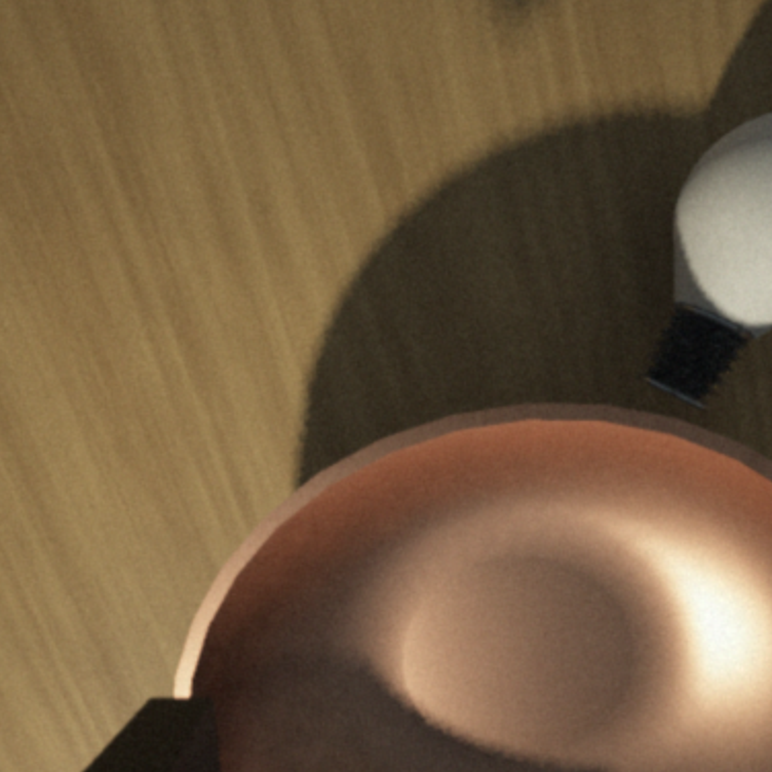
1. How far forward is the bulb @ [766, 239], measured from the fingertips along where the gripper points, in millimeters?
about 43 mm
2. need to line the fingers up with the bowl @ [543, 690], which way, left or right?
right
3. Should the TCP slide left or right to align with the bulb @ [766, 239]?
right
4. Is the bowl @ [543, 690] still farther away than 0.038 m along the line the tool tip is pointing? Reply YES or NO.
YES
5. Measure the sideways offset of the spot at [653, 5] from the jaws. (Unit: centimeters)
right 3.3 cm
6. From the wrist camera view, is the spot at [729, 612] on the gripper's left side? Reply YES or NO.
NO
